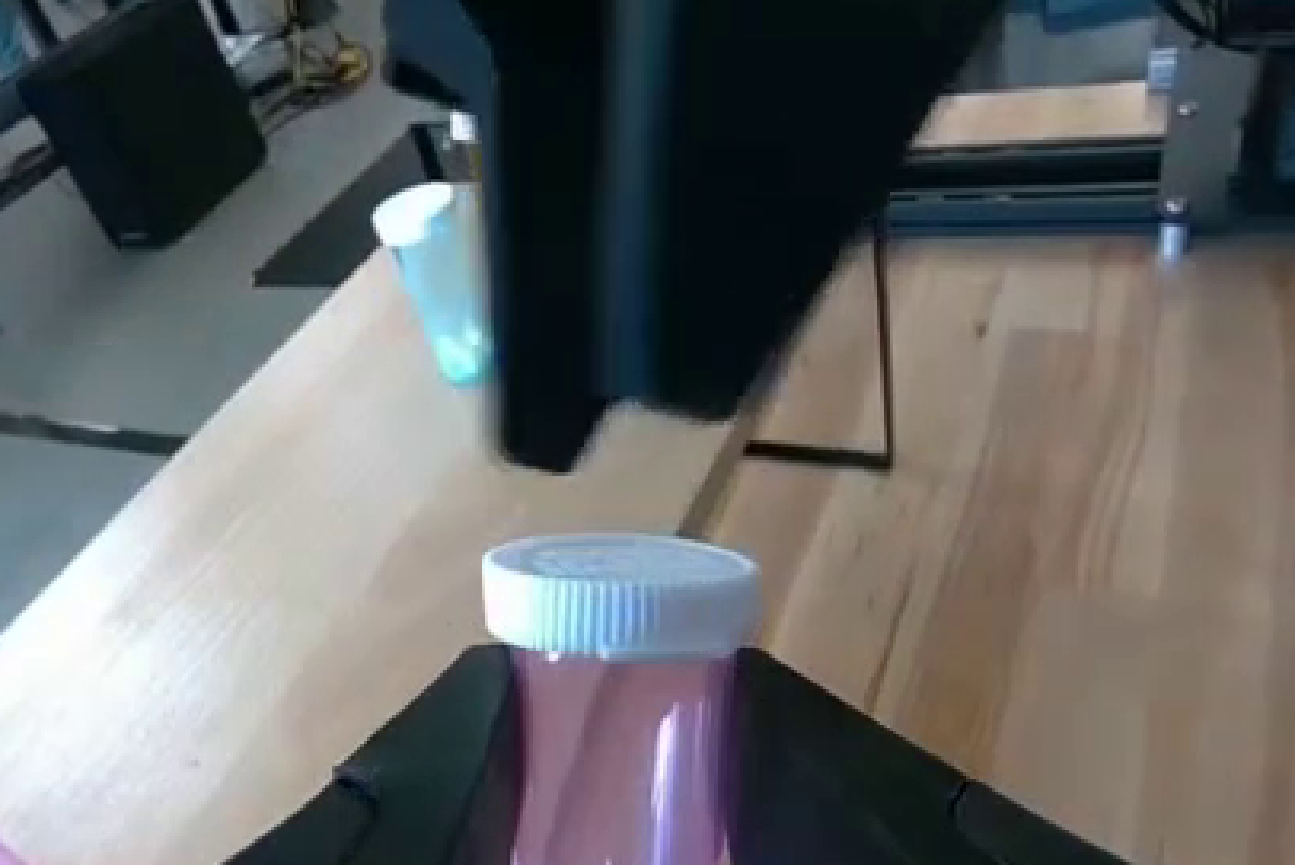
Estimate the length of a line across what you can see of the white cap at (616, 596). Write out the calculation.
Real span ≈ 2.9 cm
Opposite edges: (483, 596), (757, 596)
Span in pixels = 757 - 483 = 274 px
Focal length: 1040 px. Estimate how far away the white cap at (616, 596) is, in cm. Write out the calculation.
Depth = focal length × real span / span in pixels = 1040 × 2.9 / 274 = 11.0 cm
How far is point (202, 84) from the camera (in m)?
3.198
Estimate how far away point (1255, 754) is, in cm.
33.9
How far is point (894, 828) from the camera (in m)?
0.068
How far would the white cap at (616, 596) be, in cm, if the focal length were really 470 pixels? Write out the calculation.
Depth = focal length × real span / span in pixels = 470 × 2.9 / 274 = 5.0 cm
